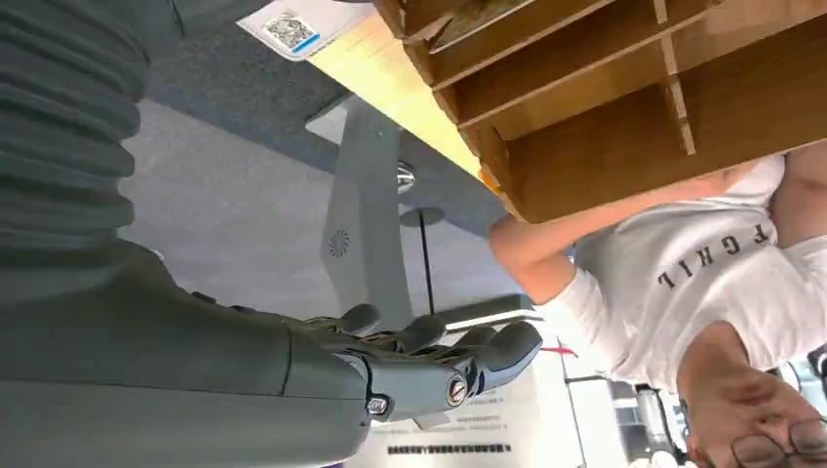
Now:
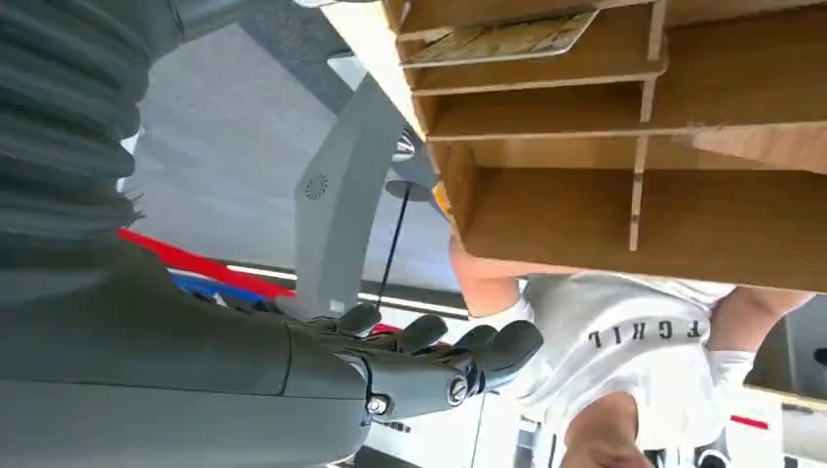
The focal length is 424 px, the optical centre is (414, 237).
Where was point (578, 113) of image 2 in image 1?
[593, 44]
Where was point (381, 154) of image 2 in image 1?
[386, 191]
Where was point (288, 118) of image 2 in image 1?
[288, 193]
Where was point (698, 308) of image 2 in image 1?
[754, 212]
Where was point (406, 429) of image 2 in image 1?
[506, 448]
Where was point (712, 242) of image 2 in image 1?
[768, 114]
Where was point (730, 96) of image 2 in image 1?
out of view
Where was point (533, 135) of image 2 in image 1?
[559, 80]
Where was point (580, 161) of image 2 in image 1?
[602, 96]
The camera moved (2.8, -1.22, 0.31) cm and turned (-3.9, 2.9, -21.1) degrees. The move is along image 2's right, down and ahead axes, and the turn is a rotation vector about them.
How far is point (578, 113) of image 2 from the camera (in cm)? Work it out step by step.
Match in image 1: (593, 44)
Lens distortion: small
With the camera's turn undone = (593, 44) rotated by (3.9, -2.9, 21.1) degrees = (636, 89)
Shift in x = 636 - 578 = 58 px
Pixels from centre = 636 - 414 = 222 px
Depth = (focal length * move right - pixels from centre * move ahead) / shift = (424 * 2.8 - 222 * 0.31) / 58 = (1187.2 - 68.82) / 58 = 1118.38 / 58 = 19.3 cm
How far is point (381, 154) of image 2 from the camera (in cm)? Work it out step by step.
Match in image 1: (386, 191)
Lens distortion: small
With the camera's turn undone = (386, 191) rotated by (3.9, -2.9, 21.1) degrees = (388, 151)
Shift in x = 388 - 381 = 7 px, too small to triangulate
Estimated depth ~ 146.5 cm
